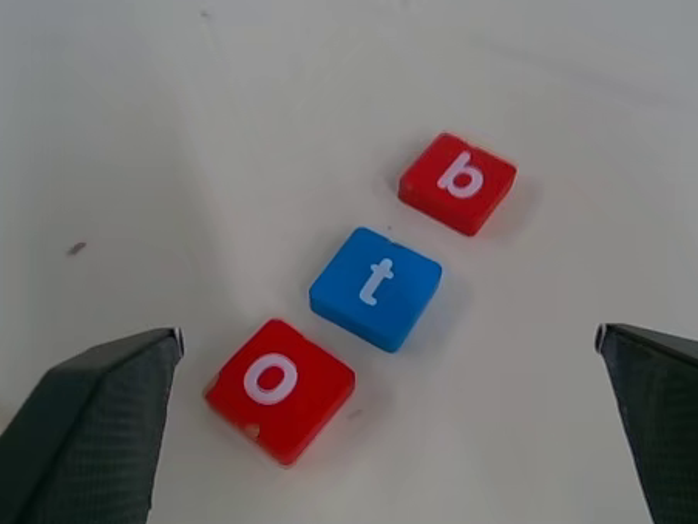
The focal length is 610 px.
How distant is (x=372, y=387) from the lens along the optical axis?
0.185 metres

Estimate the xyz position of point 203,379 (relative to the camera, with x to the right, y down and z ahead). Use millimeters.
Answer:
(-44, 35, 182)

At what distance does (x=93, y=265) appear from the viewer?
21.0 cm

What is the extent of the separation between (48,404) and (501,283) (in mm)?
162

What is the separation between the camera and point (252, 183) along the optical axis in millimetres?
229

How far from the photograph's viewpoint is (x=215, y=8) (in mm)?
298

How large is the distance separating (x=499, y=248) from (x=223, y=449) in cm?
11.5

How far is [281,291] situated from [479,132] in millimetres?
105

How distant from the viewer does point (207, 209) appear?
8.75 inches

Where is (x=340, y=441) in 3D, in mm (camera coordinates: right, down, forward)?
(-2, 52, 174)

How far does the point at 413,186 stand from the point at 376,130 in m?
0.034

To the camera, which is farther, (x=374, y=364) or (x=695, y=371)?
(x=374, y=364)

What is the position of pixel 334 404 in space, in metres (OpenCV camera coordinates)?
(-0.004, 0.041, 0.174)

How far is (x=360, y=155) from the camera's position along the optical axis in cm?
23.6

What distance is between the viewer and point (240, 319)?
0.194 m

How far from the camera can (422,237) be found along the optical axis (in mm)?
218

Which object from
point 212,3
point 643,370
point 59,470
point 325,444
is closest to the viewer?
point 59,470

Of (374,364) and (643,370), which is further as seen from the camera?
(374,364)

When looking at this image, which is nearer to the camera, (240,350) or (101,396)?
(101,396)

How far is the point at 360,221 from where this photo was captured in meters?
0.217

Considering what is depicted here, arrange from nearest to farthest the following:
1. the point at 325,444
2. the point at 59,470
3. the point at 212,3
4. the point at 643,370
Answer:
the point at 59,470 → the point at 643,370 → the point at 325,444 → the point at 212,3

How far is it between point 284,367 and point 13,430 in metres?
0.116
